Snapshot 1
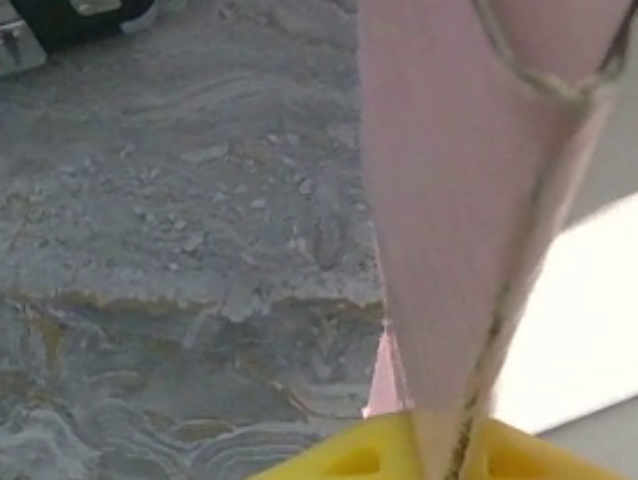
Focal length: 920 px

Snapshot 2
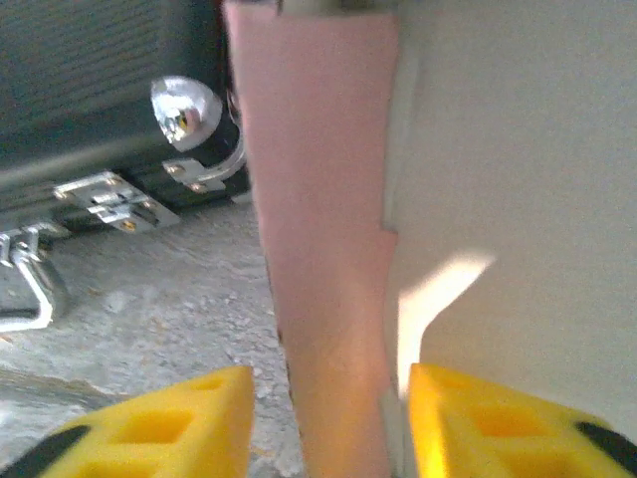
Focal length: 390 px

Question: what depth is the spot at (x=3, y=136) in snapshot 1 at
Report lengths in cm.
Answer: 31

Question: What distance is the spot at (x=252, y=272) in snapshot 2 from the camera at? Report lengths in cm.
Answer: 16

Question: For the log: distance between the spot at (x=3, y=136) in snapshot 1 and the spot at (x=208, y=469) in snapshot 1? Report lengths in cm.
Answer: 13

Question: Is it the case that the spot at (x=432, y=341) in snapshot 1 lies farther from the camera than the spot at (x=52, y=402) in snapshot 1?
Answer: No.

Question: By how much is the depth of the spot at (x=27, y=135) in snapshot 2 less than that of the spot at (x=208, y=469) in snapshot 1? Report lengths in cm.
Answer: 14

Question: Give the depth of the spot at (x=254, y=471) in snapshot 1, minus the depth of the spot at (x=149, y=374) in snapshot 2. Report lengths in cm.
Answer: 11

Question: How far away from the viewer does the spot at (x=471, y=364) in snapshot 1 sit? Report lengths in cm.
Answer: 6

